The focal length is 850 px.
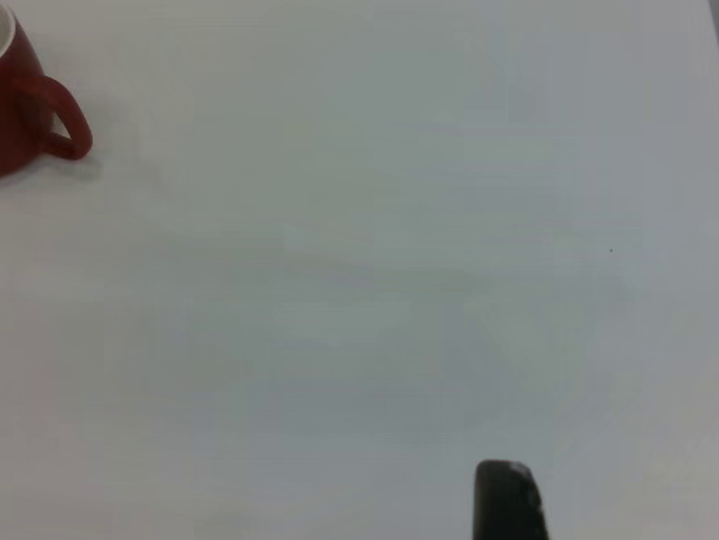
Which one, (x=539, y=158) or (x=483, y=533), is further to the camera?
(x=539, y=158)

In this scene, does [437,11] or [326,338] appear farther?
[437,11]

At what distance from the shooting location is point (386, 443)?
48.8 cm

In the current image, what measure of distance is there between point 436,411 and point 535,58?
299 mm

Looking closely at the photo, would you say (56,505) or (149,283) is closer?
(56,505)

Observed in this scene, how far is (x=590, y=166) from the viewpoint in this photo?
1.977 ft

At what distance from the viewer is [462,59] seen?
0.644 metres

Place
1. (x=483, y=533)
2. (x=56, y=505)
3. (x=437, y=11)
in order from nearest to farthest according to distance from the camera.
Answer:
(x=483, y=533), (x=56, y=505), (x=437, y=11)

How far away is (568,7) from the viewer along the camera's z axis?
0.681 metres

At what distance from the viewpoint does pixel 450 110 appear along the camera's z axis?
2.030 feet

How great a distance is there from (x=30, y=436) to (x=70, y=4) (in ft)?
1.090

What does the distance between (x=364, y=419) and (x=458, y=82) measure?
0.273m

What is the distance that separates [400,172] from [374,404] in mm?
171

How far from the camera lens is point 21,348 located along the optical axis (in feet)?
1.642

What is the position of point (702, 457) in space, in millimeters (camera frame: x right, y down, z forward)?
(201, 110, 500)

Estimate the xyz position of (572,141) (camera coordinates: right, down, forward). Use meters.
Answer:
(0.152, -0.092, 0.613)

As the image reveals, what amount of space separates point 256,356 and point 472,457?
0.140m

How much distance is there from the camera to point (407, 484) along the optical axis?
0.477m

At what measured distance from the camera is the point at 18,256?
0.530 metres

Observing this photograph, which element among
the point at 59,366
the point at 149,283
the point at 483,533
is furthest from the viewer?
the point at 149,283

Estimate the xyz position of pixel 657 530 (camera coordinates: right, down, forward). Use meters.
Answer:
(0.166, 0.145, 0.476)

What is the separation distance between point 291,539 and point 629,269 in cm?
27.9

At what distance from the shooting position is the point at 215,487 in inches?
18.44
